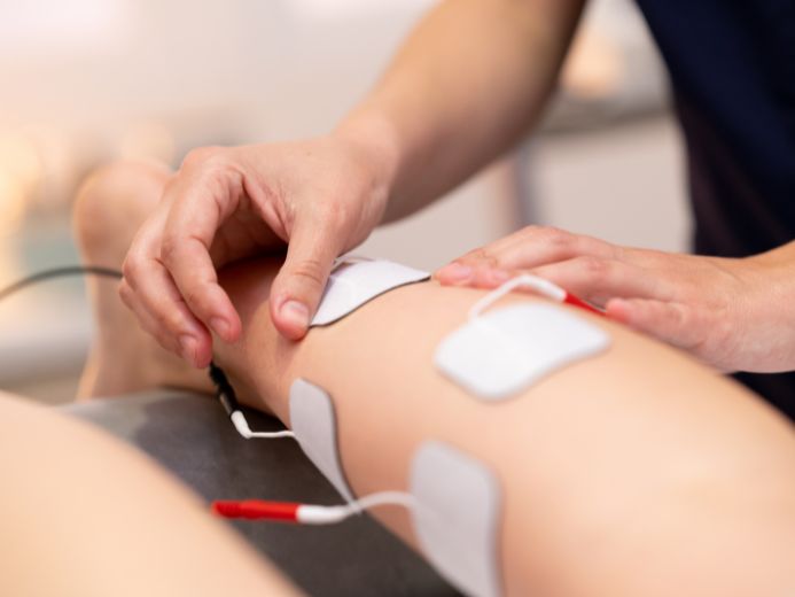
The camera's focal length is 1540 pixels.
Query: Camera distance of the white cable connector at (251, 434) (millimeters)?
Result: Close to 675 millimeters.
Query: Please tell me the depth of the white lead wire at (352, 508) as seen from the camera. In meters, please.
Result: 0.576 meters from the camera.
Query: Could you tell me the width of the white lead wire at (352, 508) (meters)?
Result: About 0.005 meters across.
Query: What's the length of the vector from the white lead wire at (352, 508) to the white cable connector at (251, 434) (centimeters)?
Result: Approximately 11.1 centimeters.
